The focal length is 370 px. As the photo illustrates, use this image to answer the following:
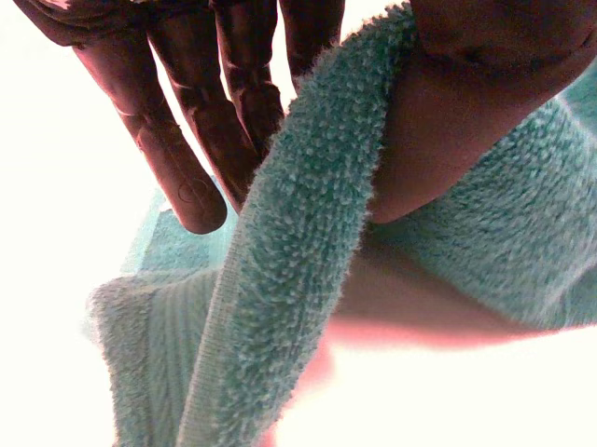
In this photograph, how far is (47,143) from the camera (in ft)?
2.032

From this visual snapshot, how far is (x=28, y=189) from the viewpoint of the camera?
528mm

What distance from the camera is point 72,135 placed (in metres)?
0.629

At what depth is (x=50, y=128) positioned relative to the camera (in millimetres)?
613

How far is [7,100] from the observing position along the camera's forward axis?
0.577 metres

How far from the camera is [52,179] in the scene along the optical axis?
561 millimetres

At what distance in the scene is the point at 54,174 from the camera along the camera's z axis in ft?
1.886

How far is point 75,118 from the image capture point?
0.621m

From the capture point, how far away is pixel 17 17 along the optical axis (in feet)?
1.774
